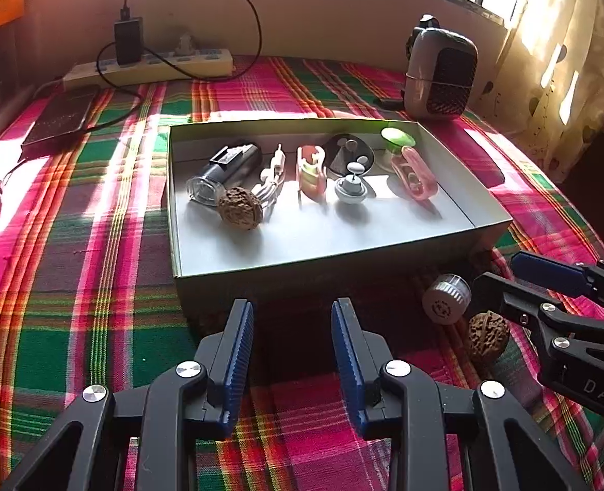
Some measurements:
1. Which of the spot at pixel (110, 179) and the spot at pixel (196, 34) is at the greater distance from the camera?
The spot at pixel (196, 34)
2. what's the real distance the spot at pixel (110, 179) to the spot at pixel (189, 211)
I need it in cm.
8.5 centimeters
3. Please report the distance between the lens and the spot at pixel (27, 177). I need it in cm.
20.5 centimeters
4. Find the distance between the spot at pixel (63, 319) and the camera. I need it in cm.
14.1 centimeters
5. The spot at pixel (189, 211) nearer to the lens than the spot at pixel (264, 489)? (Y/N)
N
